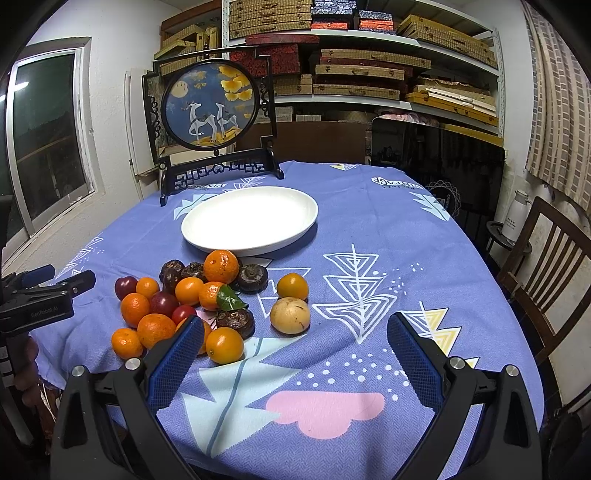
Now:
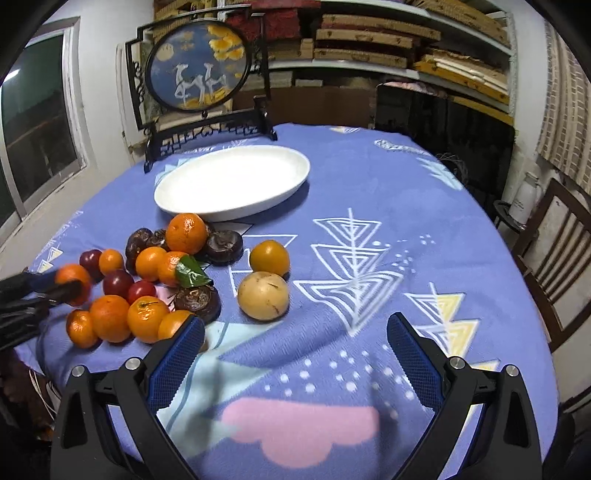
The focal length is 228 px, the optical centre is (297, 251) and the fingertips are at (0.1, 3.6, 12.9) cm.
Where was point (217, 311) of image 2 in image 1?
[252, 329]
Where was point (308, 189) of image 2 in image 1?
[317, 228]
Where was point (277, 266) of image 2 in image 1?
[300, 293]
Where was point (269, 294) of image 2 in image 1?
[297, 313]
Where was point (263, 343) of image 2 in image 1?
[294, 350]
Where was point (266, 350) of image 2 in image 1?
[297, 355]
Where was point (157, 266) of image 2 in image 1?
[199, 293]
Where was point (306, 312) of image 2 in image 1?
[324, 327]
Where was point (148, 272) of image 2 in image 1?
[189, 298]
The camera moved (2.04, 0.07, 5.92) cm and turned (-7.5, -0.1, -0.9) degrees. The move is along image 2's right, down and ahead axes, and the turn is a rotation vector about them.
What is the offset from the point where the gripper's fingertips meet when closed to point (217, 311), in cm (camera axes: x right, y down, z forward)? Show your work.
In image 1: (252, 329)
Lens distortion: too large to triangulate
Depth ≈ 18.3 cm
Right of the camera ≈ -6.9 cm
Down from the camera ≈ 5.2 cm
Offset = (right, down, depth) − fingertips = (-6.9, 5.2, 18.3) − (0.1, 3.6, 12.9) = (-7.0, 1.6, 5.4) cm
Would closing now pinch that exact spot? no
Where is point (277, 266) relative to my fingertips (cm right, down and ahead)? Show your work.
In image 1: (300, 293)
Lens distortion: small
Corrected for the turn = (300, 293) rotated by (7.5, 0.1, 0.9) degrees = (300, 263)
Shift in x = 300 − 277 = 23 px
Pixels from centre = 300 − 297 = 3 px
Depth = (focal length × move right − pixels from centre × move ahead) / shift = (228 × 2.04 − 3 × 5.92) / 23 = (465.12 − 17.76) / 23 = 447.36 / 23 = 19.5 cm
Right of the camera = (x − centre x) × depth / focal length = (277 − 297) × 19.5 / 228 = -1.7 cm
Down from the camera = (y − centre y) × depth / focal length = (266 − 251) × 19.5 / 228 = 1.3 cm
Offset = (right, down, depth) − fingertips = (-1.7, 1.3, 19.5) − (0.1, 3.6, 12.9) = (-1.8, -2.3, 6.6) cm
Would closing now pinch that exact spot? no
